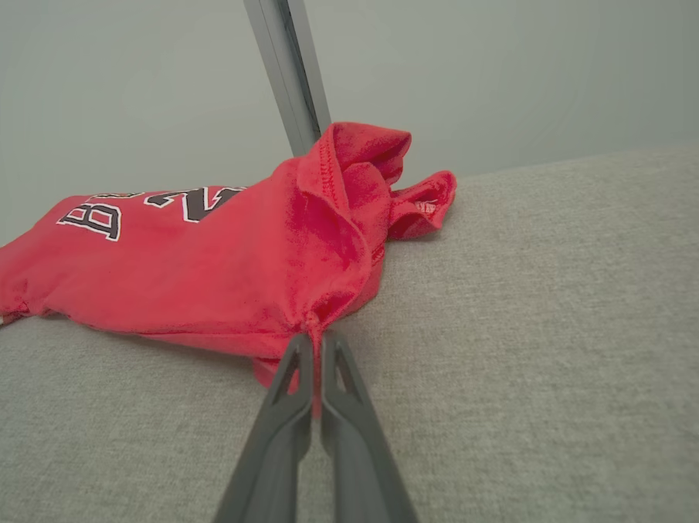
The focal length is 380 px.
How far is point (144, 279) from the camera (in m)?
0.193
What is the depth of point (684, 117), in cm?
43.8
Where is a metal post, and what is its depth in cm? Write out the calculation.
Pixel: (286, 69)
Edge pixels: (268, 78), (317, 62)
Apparent size = √((317 − 268)² + (78 − 62)²) = 52 px
Actual size ≈ 6.8 cm
Depth = focal length × actual size / apparent size = 380 × 6.8 / 52 = 49.7 cm
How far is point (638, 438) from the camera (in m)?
0.098
